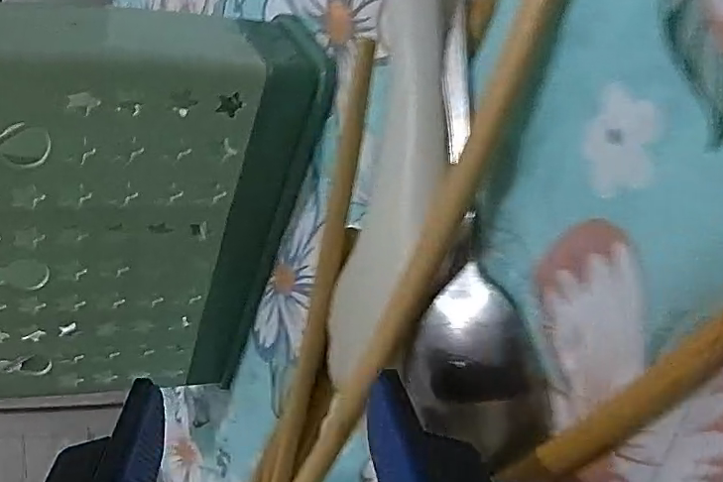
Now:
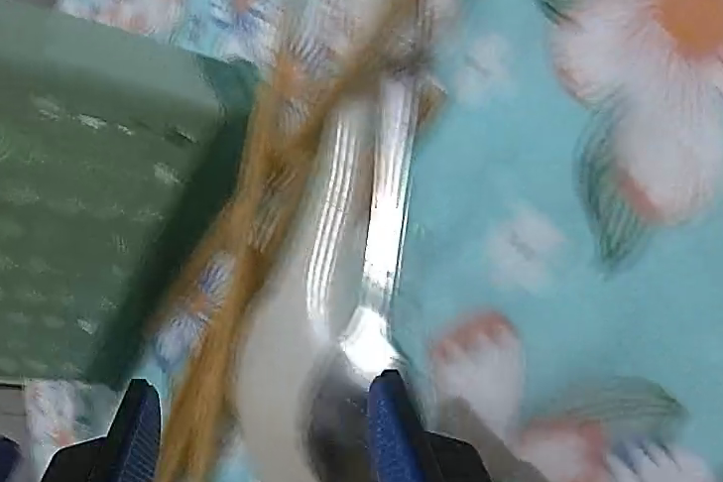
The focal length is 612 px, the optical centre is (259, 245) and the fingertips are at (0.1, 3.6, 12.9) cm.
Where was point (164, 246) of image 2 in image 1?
[242, 226]
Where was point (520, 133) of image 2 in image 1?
[586, 4]
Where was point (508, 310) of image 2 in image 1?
[615, 218]
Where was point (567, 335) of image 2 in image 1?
[689, 231]
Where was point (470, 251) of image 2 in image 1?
[560, 156]
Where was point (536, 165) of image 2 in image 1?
[612, 35]
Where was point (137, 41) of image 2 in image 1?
[166, 15]
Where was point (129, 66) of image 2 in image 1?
[158, 41]
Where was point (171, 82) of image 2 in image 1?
[206, 48]
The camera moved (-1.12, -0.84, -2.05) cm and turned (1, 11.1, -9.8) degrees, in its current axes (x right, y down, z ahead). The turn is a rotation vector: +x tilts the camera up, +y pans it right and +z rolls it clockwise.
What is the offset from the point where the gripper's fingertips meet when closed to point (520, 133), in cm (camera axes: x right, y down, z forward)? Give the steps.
In image 1: (586, 4)
Lens distortion: too large to triangulate
Depth by eye ≈ 12.6 cm
Right of the camera ≈ 5.8 cm
Down from the camera ≈ -2.5 cm
From the fingertips = (right, down, depth) - fingertips = (5.8, -2.5, 12.6) - (0.1, 3.6, 12.9) = (5.7, -6.1, -0.3) cm
Would closing now pinch that exact spot? no
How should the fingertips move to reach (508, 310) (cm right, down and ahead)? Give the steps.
In image 1: (615, 218)
Lens distortion: too large to triangulate
Depth by eye ≈ 12.3 cm
Right of the camera ≈ 5.3 cm
Down from the camera ≈ 1.4 cm
From the fingertips = (right, down, depth) - fingertips = (5.3, 1.4, 12.3) - (0.1, 3.6, 12.9) = (5.2, -2.2, -0.6) cm
Would closing now pinch that exact spot? no
